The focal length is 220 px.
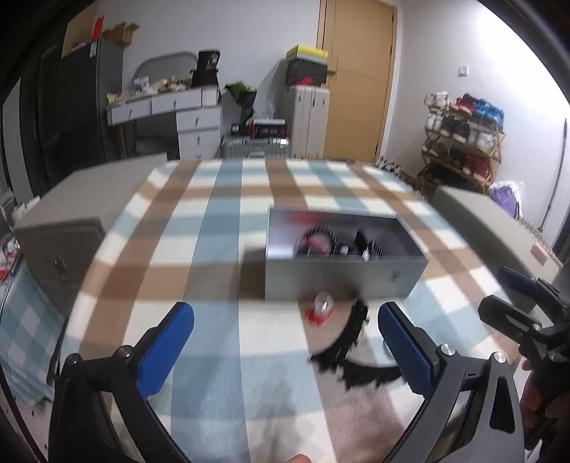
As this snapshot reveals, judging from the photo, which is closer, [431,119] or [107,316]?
[107,316]

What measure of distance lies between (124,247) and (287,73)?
6.614 ft

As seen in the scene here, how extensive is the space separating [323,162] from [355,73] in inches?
75.06

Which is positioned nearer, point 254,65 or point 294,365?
point 294,365

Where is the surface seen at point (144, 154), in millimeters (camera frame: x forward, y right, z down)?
(1454, -1194, -752)

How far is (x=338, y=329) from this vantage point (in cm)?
20.8

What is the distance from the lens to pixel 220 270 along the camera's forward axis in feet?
0.856

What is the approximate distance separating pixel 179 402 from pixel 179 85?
184.1 cm

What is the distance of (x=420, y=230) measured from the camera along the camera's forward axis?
1.244 feet

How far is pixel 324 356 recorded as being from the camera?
0.172 meters

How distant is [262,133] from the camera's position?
4.346 feet

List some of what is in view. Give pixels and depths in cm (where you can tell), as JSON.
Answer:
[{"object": "checked tablecloth", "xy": [214, 249], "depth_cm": 29.2}, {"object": "small red-and-clear trinket", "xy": [321, 308]}]

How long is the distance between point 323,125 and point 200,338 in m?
1.737

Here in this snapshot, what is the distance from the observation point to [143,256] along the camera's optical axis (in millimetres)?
266

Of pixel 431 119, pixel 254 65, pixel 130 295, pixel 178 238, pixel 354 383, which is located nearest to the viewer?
pixel 354 383

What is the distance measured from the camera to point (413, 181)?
1.762 m

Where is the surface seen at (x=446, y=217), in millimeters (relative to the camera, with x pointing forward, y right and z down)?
(472, 431, -70)

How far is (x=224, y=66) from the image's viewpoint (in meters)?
1.438
